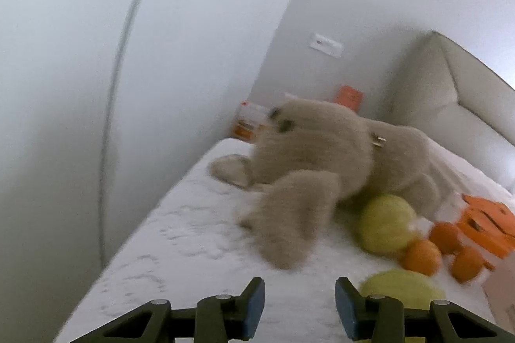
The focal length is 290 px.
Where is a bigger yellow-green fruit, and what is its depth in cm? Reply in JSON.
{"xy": [386, 223], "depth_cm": 26.3}
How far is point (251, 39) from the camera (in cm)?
103.6
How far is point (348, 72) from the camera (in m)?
1.461
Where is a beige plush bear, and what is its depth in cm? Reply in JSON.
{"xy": [337, 162], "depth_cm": 24.4}
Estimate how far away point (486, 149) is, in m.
1.392
